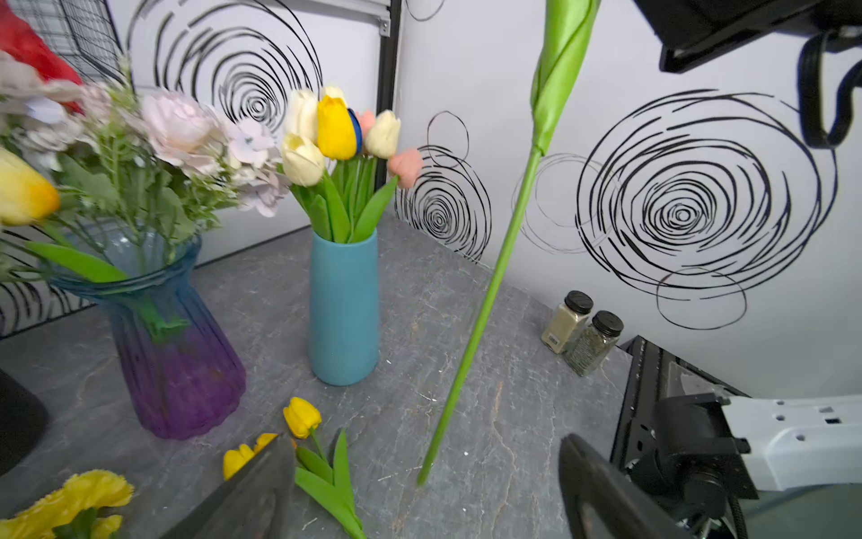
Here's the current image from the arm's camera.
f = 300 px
Prompt: If the only one of the big leaf @ (76, 261) and the blue vase @ (345, 287) left unmoved is the one nearest the lens, is the big leaf @ (76, 261) left unmoved?
A: yes
B: no
Response: A

Prompt: With the camera looking straight north, which compass direction, east or west, leads from the big leaf @ (76, 261) toward the blue vase @ (345, 287)?
A: west
B: east
Response: B

Prompt: Cutting a taut straight cable from the camera to each object, which object, the big leaf @ (76, 261) or the blue vase @ (345, 287), gets the shorter cable?
A: the big leaf
B: the blue vase
Response: A

Prompt: Viewing this photo the right way up, on which side of the big leaf @ (76, 261) does the blue vase @ (345, 287) appear: left or right?
A: left
B: right
Response: B

